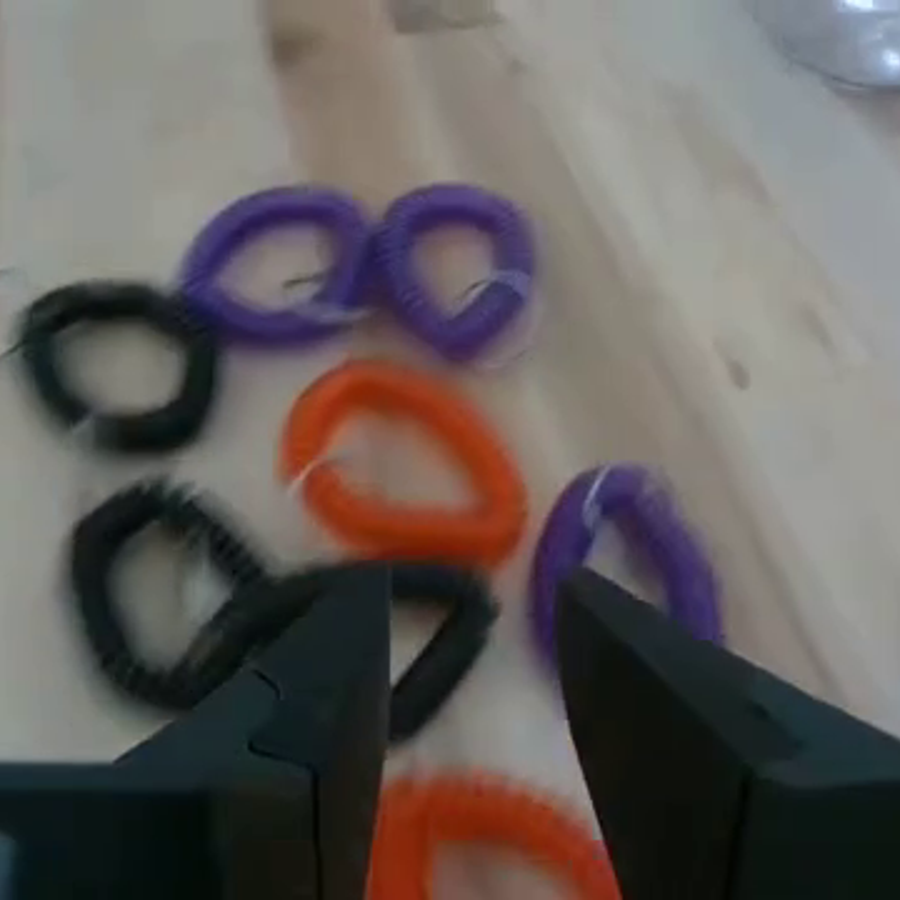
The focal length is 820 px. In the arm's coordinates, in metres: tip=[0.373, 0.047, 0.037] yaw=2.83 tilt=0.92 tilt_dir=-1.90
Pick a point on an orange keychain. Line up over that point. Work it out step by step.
Orange keychain: at (406, 533)
Spot straight below the gripper: (445, 697)
Gap right in the image ≈ -0.007 m
Gap up in the image ≈ 0.032 m
Image right, in the arm's axes = (cos(yaw), sin(yaw)) = (cos(2.83), sin(2.83)) = (-0.952, 0.307)
Image up, in the arm's axes = (-sin(yaw), cos(yaw)) = (-0.307, -0.952)
Move = gap right × image right + gap up × image up = -0.007 × (-0.952, 0.307) + 0.032 × (-0.307, -0.952) = (-0.003, -0.033) m
Goal = tip + move = (0.373, 0.047) + (-0.003, -0.033) = (0.370, 0.014) m
Distance to move = √((-0.003)² + (-0.033)²) = 0.033 m
Lined up before the move (within 0.02 m)? 0.033 ≥ 0.02, so no
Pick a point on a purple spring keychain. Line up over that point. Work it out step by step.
Purple spring keychain: at (278, 208)
Spot straight below the gripper: (445, 697)
Gap right in the image ≈ -0.042 m
Gap up in the image ≈ 0.131 m
Image right, in the arm's axes = (cos(yaw), sin(yaw)) = (cos(2.83), sin(2.83)) = (-0.952, 0.307)
Image up, in the arm's axes = (-sin(yaw), cos(yaw)) = (-0.307, -0.952)
Move = gap right × image right + gap up × image up = -0.042 × (-0.952, 0.307) + 0.131 × (-0.307, -0.952) = (0.000, -0.138) m
Goal = tip + move = (0.373, 0.047) + (0.000, -0.138) = (0.373, -0.091) m
Distance to move = √(0.000² + (-0.138)²) = 0.138 m
Lined up before the move (within 0.02 m)? 0.138 ≥ 0.02, so no
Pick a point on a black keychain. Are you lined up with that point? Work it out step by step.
Black keychain: at (78, 303)
Spot straight below the gripper: (445, 697)
Gap right in the image ≈ -0.087 m
Gap up in the image ≈ 0.093 m
Image right, in the arm's axes = (cos(yaw), sin(yaw)) = (cos(2.83), sin(2.83)) = (-0.952, 0.307)
Image up, in the arm's axes = (-sin(yaw), cos(yaw)) = (-0.307, -0.952)
Move = gap right × image right + gap up × image up = -0.087 × (-0.952, 0.307) + 0.093 × (-0.307, -0.952) = (0.054, -0.115) m
Goal = tip + move = (0.373, 0.047) + (0.054, -0.115) = (0.427, -0.068) m
Distance to move = √(0.054² + (-0.115)²) = 0.127 m
Lined up (within 0.02 m)? 0.127 ≥ 0.02, so no
